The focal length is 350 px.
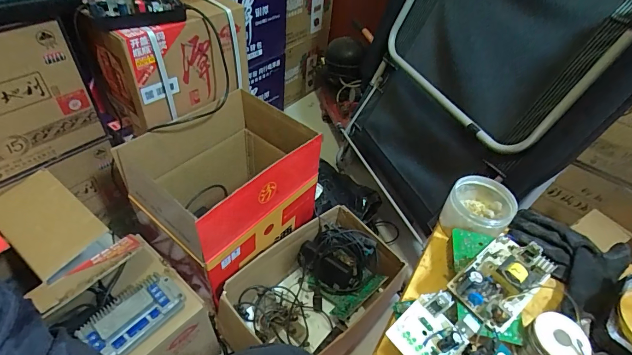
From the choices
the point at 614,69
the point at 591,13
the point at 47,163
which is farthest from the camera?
the point at 47,163

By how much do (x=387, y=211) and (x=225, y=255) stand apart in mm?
559

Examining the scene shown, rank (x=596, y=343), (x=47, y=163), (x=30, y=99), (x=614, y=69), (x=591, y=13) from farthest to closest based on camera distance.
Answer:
(x=47, y=163)
(x=30, y=99)
(x=591, y=13)
(x=614, y=69)
(x=596, y=343)

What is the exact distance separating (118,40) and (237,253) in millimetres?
493

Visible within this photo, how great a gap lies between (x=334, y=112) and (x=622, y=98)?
93.5 centimetres

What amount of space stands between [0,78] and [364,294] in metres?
0.888

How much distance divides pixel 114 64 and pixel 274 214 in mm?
478

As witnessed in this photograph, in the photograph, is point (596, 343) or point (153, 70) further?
point (153, 70)

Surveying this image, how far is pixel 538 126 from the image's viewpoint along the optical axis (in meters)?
0.638

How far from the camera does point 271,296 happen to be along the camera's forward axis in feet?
3.029

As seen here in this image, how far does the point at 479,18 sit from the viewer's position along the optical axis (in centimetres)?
84.1

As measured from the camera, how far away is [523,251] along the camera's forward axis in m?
0.433

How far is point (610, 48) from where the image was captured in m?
0.554

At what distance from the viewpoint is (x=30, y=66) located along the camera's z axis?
697 mm

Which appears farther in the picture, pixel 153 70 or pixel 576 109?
pixel 153 70

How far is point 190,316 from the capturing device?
0.634 m

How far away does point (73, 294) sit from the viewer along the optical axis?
59.8 centimetres

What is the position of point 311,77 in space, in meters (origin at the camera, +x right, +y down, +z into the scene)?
(-0.020, -0.445, 1.574)

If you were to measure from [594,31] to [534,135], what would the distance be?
19.2cm

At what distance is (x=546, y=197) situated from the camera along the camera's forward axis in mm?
1126

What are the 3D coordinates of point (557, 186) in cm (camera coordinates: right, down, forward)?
(74.7, 2.9, 109.3)

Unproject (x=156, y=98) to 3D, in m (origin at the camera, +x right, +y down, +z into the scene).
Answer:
(-0.356, -0.177, 0.789)
